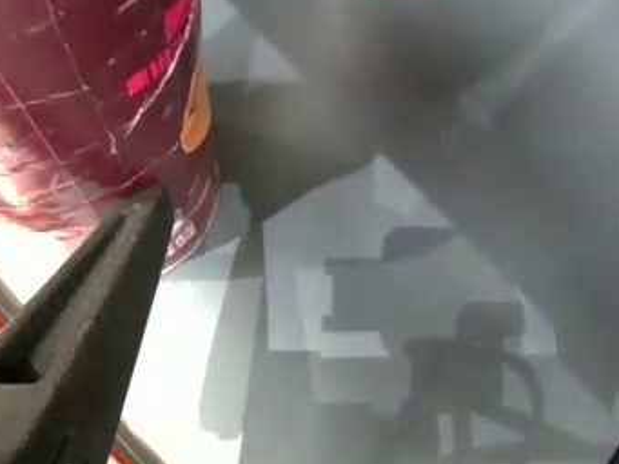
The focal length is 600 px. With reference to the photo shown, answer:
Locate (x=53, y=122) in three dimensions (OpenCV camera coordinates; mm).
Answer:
(-40, -17, 97)

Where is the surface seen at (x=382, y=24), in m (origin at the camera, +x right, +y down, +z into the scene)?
(0.031, -0.089, 0.252)

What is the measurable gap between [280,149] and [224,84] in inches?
1.34

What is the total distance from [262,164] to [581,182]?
0.444ft

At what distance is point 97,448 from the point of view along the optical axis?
8.9 cm

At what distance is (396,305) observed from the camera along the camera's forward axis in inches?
8.51

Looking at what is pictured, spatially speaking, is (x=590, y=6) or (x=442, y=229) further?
(x=590, y=6)

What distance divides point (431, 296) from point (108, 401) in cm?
14.8

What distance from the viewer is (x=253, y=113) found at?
0.757 ft

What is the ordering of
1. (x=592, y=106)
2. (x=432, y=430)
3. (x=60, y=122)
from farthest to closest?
(x=592, y=106) > (x=432, y=430) > (x=60, y=122)

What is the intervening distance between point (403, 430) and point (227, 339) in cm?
6.8

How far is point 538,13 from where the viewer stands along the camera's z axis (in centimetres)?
26.7

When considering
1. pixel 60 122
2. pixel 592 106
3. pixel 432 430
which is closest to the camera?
pixel 60 122

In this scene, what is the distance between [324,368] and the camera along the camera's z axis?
0.674 feet

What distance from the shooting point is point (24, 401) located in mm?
74

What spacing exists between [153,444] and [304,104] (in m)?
0.134

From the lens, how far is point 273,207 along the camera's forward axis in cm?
22.1

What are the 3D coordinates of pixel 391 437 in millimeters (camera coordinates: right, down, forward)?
(28, 70, 201)

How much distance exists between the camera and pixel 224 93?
0.231 metres

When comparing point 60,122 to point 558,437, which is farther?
point 558,437

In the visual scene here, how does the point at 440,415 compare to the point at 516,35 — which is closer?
the point at 440,415

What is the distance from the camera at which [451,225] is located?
0.229m
